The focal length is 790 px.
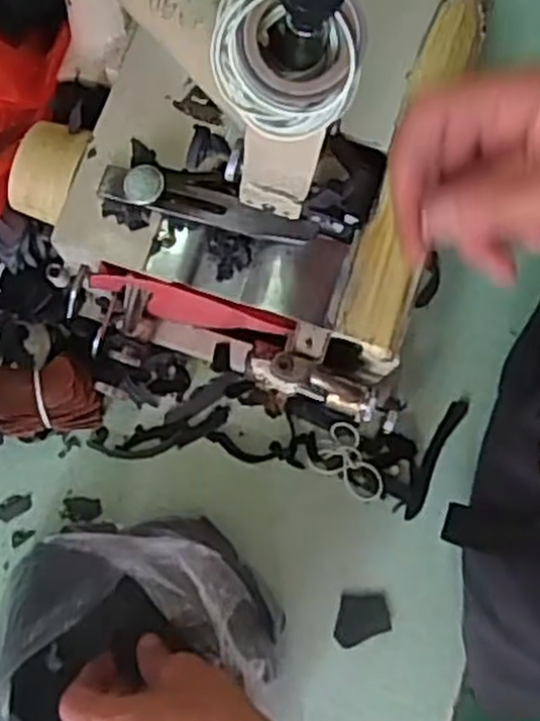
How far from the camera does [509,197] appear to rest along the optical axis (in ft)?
1.02

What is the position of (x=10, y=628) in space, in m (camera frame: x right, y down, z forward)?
(-0.153, 0.151, 0.494)

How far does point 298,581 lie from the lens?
0.58 m

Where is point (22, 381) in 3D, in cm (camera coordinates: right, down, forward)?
(-17.3, 1.1, 55.7)

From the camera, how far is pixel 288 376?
475mm

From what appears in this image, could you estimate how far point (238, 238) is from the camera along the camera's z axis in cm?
46.0

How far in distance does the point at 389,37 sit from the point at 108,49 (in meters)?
0.19

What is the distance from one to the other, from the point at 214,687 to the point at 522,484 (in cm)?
20.6

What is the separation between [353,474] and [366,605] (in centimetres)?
8.5

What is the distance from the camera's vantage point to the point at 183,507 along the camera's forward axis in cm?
57.7

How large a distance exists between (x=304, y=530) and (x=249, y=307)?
19.2 cm

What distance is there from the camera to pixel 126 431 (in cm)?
58.8

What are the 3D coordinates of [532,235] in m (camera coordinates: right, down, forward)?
(0.106, -0.052, 0.322)

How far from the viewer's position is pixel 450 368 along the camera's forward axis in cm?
60.2

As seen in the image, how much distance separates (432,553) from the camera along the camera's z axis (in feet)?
1.91

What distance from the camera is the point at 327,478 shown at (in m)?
0.59
